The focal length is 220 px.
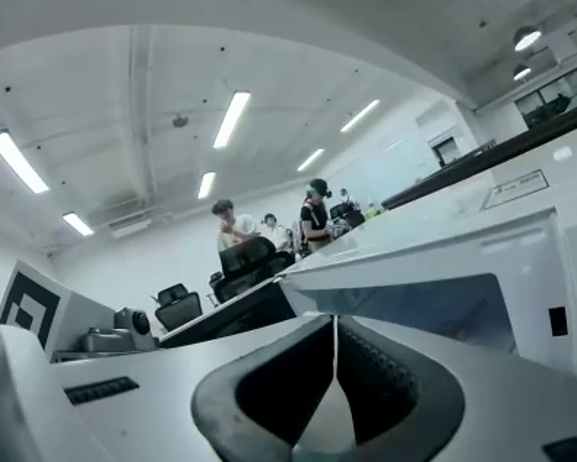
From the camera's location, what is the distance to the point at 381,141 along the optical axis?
175.09 inches

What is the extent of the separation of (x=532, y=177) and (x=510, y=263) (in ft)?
0.27

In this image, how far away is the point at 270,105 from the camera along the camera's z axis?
11.929 ft

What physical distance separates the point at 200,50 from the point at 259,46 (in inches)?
29.86

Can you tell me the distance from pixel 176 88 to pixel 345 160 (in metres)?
3.83

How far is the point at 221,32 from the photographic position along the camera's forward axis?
2.09m

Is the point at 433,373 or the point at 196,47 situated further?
the point at 196,47

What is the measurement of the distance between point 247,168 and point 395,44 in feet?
14.15

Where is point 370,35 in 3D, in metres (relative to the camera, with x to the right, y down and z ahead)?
(0.570, -1.550, 1.281)

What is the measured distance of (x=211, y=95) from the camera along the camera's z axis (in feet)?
9.95

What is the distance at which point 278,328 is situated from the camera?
3.76 inches

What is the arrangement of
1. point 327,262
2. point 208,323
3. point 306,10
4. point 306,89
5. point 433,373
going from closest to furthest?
point 433,373 → point 327,262 → point 208,323 → point 306,10 → point 306,89

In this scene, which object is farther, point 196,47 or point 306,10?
point 196,47

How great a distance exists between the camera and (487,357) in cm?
5.0

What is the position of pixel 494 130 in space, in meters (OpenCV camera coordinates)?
(4.577, -2.238, 3.310)

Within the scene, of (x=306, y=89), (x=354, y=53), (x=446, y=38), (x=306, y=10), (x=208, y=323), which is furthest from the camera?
(x=306, y=89)

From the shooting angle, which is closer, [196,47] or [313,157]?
[196,47]

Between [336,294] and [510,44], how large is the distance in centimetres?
561.9

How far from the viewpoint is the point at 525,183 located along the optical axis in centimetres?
9.8

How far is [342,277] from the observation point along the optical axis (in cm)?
22.0

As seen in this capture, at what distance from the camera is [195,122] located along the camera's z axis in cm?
344.1

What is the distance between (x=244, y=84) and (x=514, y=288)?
3783 mm

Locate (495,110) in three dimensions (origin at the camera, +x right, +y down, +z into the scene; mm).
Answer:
(4632, -2743, 3183)
